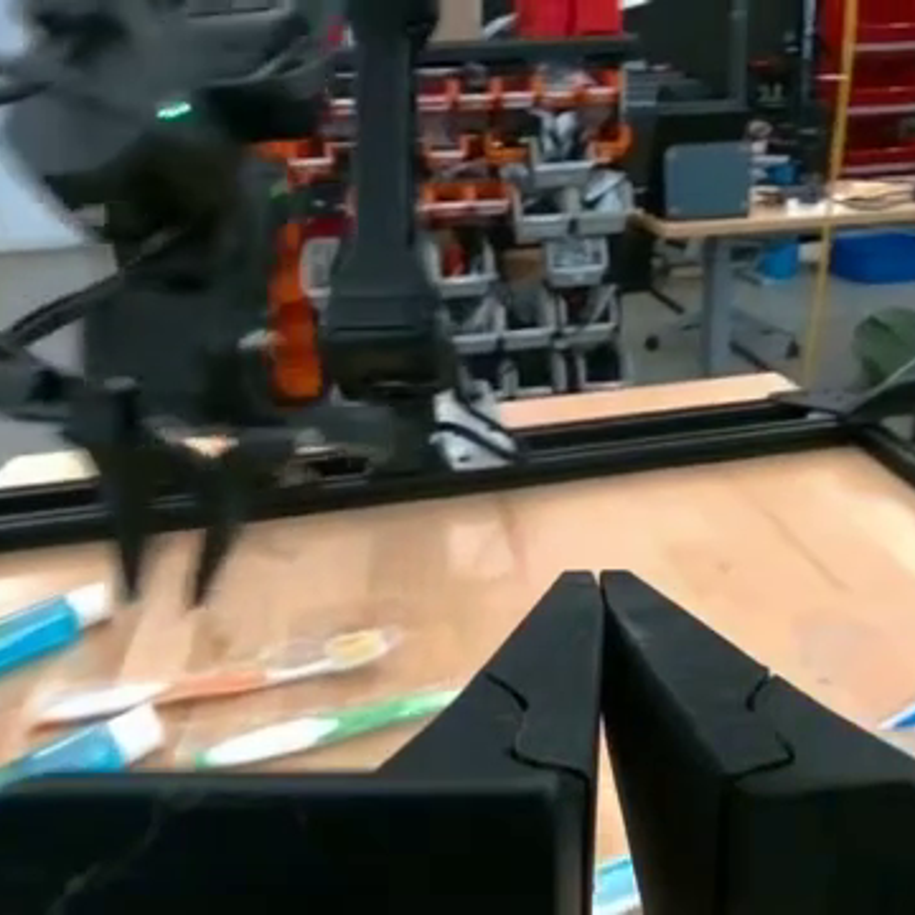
[request] How far away from the viewer does the white cap @ (135, 728) sit? Roughly is fine.
[reply] 405 millimetres
[request] How far away from the viewer does the toothbrush @ (354, 649) sit? Roughly is fine.
[reply] 462 millimetres
[request] Sideways move to line up with the white cap @ (135, 728), please. Roughly is fine.
[reply] left: 199 millimetres
